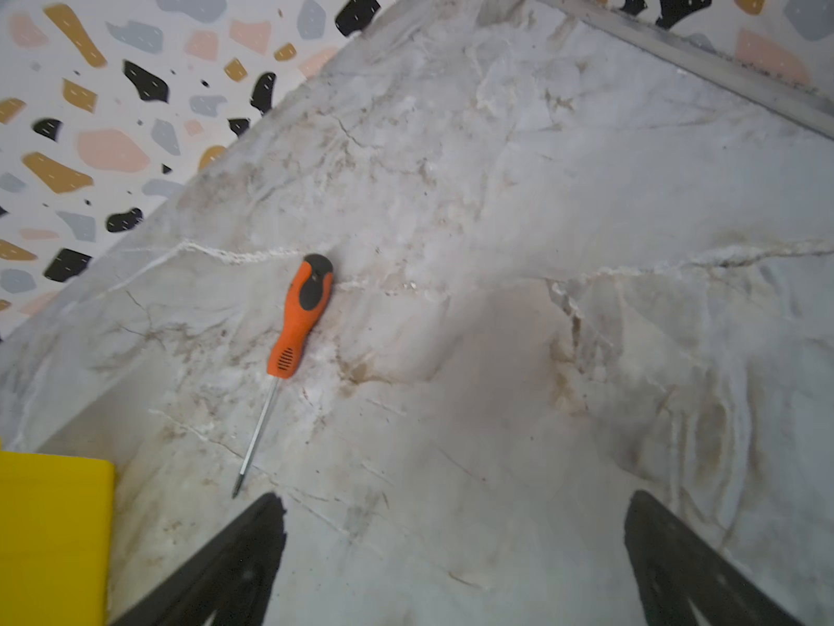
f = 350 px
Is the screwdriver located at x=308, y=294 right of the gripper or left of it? Left.
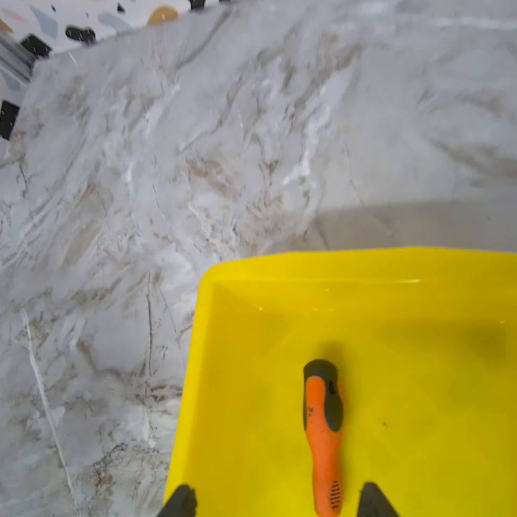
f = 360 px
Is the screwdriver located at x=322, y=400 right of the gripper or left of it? Right.
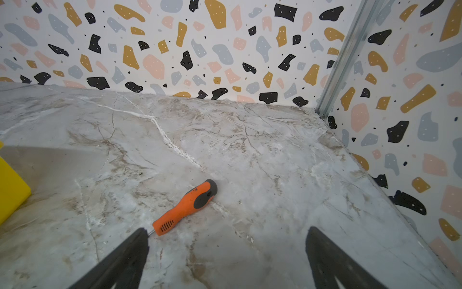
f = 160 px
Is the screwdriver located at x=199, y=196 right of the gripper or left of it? Left.
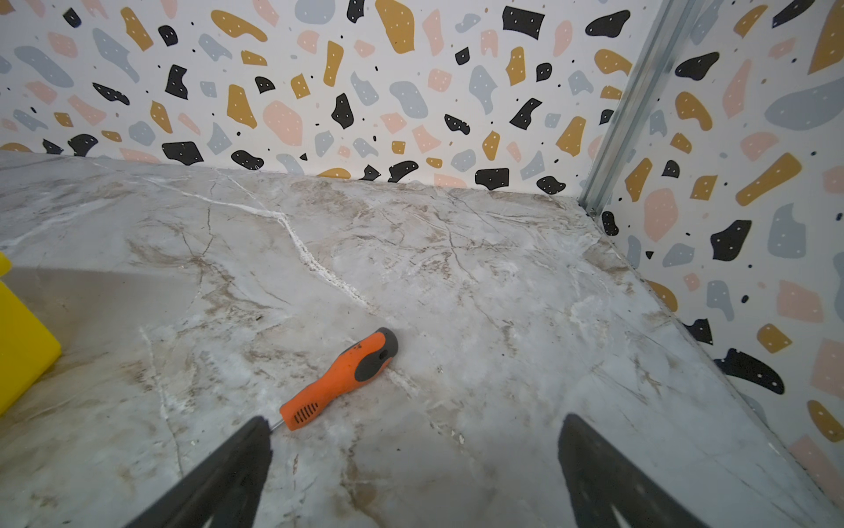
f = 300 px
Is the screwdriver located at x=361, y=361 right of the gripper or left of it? Left.
